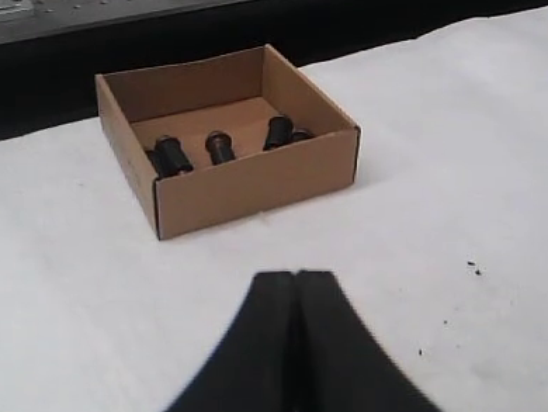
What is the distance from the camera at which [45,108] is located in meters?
0.614

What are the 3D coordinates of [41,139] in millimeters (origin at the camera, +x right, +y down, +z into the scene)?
(-182, -52, 545)

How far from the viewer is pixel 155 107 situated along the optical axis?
565 mm

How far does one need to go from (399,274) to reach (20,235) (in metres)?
0.243

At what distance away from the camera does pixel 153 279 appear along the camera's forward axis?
427 millimetres

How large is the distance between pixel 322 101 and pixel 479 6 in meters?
0.402

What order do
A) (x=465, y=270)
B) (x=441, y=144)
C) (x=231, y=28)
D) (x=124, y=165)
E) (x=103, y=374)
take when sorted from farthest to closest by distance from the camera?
(x=231, y=28)
(x=441, y=144)
(x=124, y=165)
(x=465, y=270)
(x=103, y=374)

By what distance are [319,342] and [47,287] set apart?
14.06 inches

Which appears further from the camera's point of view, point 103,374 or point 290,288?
point 103,374

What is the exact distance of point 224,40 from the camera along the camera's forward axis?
2.186 feet

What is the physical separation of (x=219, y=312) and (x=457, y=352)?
13.3 cm

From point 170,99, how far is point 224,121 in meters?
0.048

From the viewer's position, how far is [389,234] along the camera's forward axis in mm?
464

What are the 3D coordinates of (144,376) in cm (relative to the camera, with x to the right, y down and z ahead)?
(-6.7, 8.7, 37.1)

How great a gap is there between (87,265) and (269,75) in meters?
0.235

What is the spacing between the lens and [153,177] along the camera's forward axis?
16.79 inches

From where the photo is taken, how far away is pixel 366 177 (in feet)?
1.686

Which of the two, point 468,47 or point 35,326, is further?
point 468,47

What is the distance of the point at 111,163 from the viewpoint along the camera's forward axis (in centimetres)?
52.2

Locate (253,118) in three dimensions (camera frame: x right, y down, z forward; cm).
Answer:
(-1.7, -7.3, 57.6)

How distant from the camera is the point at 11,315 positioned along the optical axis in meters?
0.403

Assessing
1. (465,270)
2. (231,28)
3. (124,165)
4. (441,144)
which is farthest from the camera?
(231,28)

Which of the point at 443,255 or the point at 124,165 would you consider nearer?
the point at 443,255
